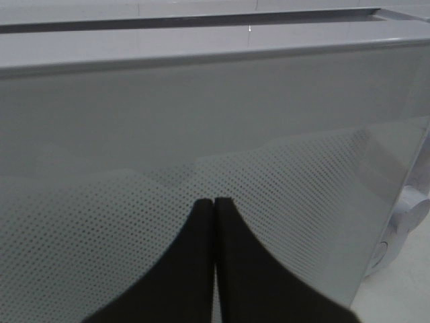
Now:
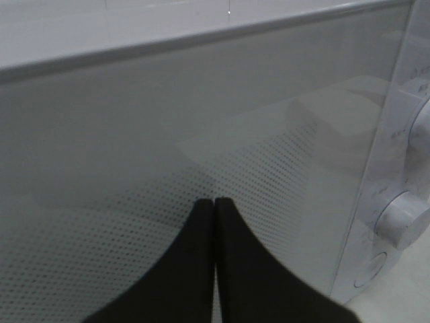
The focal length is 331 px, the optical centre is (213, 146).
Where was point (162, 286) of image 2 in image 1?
on the gripper
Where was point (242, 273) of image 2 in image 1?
on the gripper
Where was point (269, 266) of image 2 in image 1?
on the gripper
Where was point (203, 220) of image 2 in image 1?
on the gripper
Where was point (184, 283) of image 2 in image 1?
on the gripper
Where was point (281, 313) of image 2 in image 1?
on the gripper
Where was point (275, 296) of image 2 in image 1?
on the gripper
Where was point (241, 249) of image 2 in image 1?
on the gripper
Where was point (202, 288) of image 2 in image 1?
on the gripper
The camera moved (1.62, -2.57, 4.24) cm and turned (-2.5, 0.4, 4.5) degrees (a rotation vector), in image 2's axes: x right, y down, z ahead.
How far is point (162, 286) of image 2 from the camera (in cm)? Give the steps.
Match in image 1: it moves with the camera, so can't triangulate
Depth by eye: about 6.9 cm
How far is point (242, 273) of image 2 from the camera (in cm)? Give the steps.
Match in image 1: it moves with the camera, so can't triangulate
Depth by eye: about 7.3 cm
